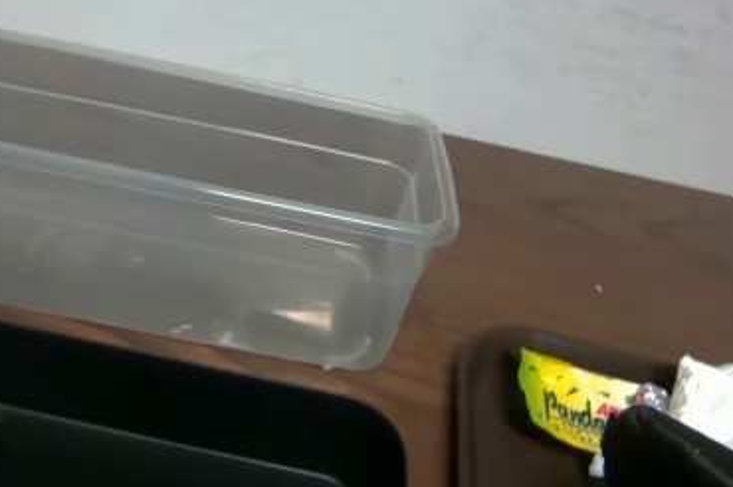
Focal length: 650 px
How far in front of the tool tip does the black tray at [187, 466] sit along the gripper's axis, ignoring sideways offset? (Unit: m)
=> 0.123 meters
to point at the black tray at [187, 466] how must the gripper move in left right and up down
(Unit: m)
=> left 0.050 meters, then down 0.140 meters
